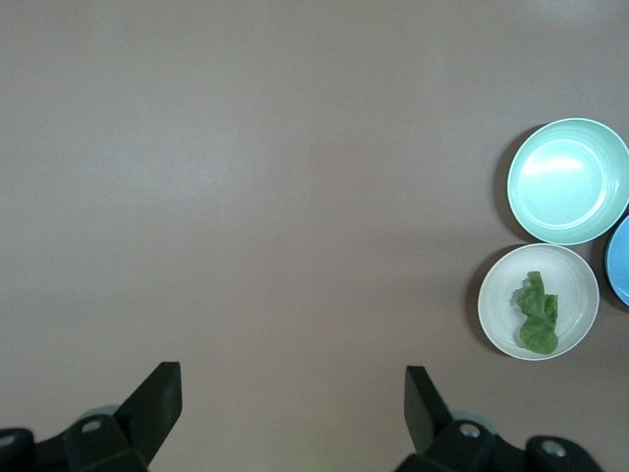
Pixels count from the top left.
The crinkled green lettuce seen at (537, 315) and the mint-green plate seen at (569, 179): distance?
Approx. 22.5 cm
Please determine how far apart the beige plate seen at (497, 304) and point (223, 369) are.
Approx. 48.0 cm
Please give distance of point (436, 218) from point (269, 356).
Approx. 36.6 cm
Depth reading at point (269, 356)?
Approx. 65.7 cm
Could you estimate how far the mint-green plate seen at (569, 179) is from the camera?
Approx. 60.8 cm
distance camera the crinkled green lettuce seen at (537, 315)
Approx. 60.8 cm
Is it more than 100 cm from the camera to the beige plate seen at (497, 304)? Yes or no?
No
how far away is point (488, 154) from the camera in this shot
Approx. 61.3 cm
